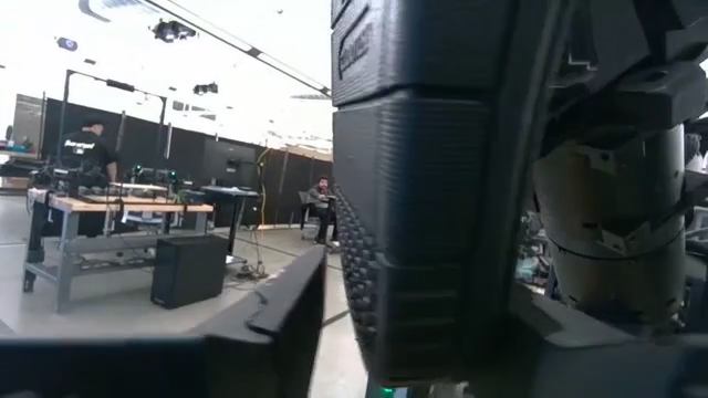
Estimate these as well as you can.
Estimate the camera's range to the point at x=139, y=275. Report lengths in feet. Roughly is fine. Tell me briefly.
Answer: Roughly 12 feet from the viewpoint.
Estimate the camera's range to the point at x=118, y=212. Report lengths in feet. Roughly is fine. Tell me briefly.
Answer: Roughly 10 feet from the viewpoint.
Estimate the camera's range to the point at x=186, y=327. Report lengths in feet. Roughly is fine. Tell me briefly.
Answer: Roughly 9 feet from the viewpoint.
